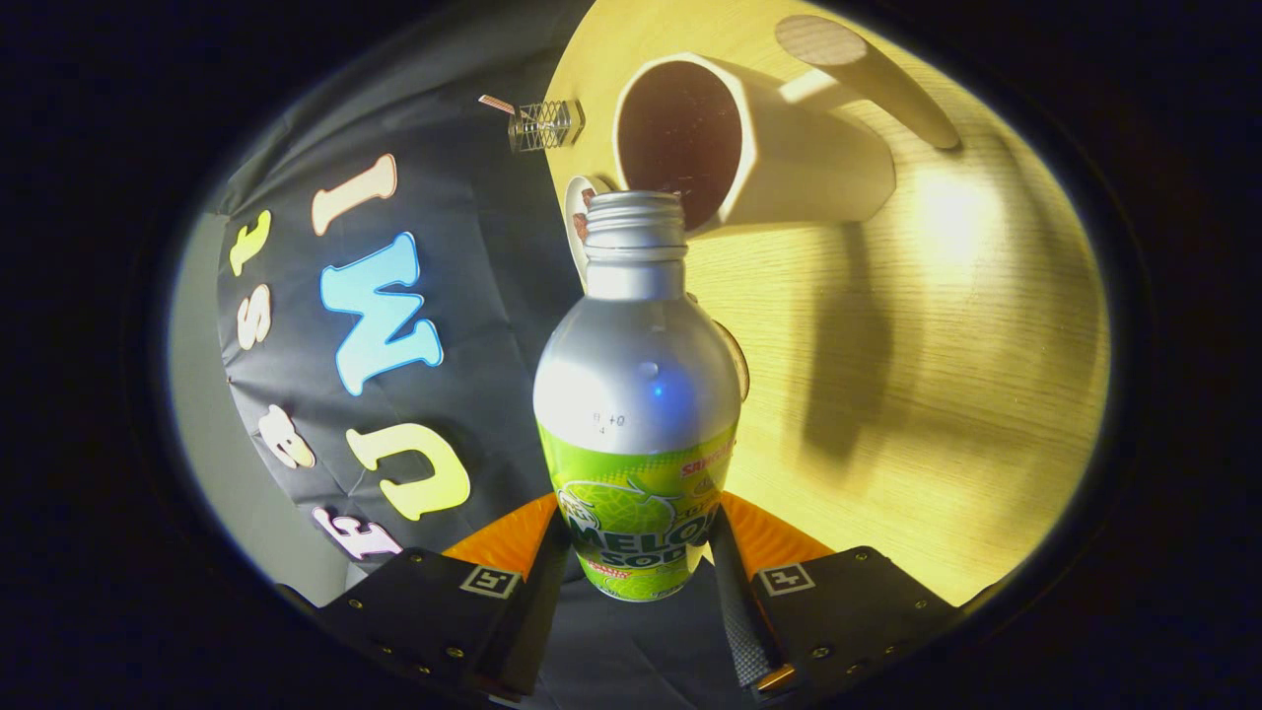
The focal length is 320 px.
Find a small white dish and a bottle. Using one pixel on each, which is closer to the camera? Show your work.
Small white dish: pixel (594, 180), depth: about 34.7 cm
Bottle: pixel (637, 390), depth: about 7.4 cm
Compare the depths: 7.4 < 34.7
Closer to the camera: bottle
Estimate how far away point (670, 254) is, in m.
0.077
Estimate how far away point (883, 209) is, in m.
0.115
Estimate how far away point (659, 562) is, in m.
0.104
